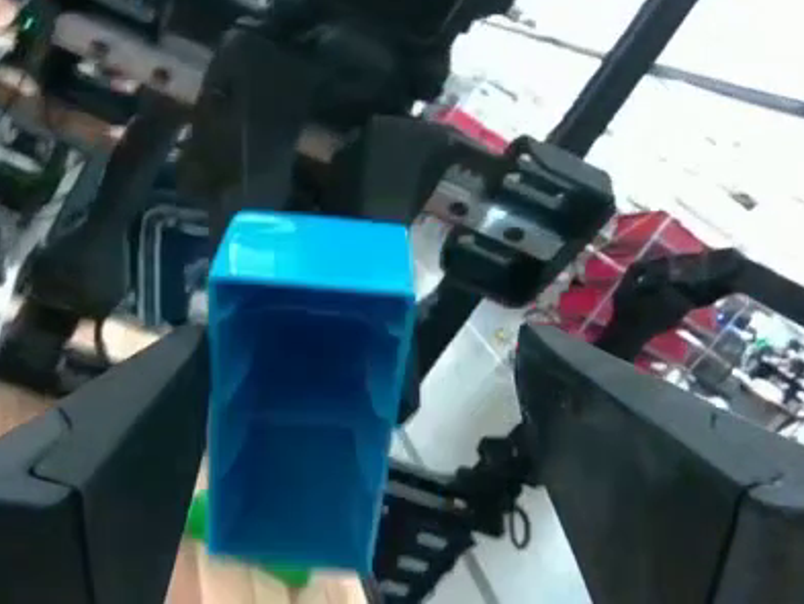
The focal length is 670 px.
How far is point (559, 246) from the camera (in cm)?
21.3
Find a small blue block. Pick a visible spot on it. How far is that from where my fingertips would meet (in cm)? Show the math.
Where the fingertips would meet: pixel (373, 357), depth ≈ 11.0 cm
Small blue block: pixel (314, 279), depth ≈ 10.0 cm
Forward = object depth − fingertip depth = 10.0 − 11.0 = -1.0 cm
Right of the fingertips ≈ -1.0 cm
Down from the fingertips ≈ -1.3 cm
Distance = √(forward² + right² + down²) = √((-1.0)² + (-1.0)² + (-1.3)²) = 1.9 cm
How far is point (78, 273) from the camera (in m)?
0.588
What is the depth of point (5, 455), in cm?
6.3
